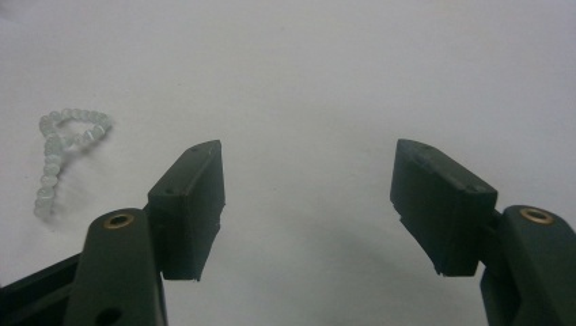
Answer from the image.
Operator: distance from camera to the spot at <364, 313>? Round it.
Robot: 0.11 m
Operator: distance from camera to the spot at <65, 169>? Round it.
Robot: 0.16 m
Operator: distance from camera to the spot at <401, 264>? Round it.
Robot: 0.12 m
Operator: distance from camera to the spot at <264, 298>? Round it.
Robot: 0.12 m
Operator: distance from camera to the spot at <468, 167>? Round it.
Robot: 0.15 m
